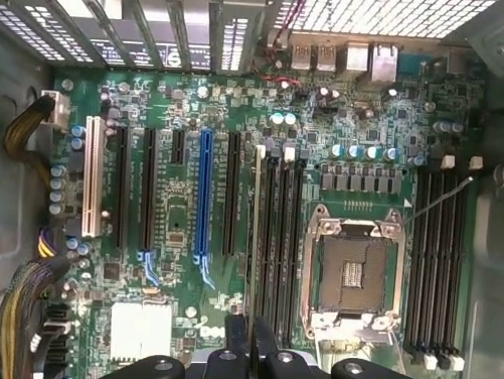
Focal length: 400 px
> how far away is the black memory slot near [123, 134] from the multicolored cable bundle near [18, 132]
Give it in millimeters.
75 millimeters
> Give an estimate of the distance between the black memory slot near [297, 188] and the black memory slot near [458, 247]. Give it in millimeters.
130 millimeters
